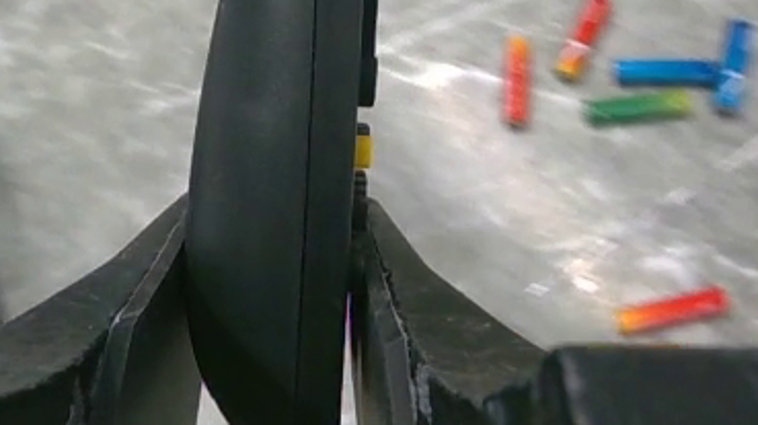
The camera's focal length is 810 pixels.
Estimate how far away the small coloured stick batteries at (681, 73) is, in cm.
34.4
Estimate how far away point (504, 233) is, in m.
0.364
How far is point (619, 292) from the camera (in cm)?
33.9
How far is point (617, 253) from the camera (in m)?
0.345
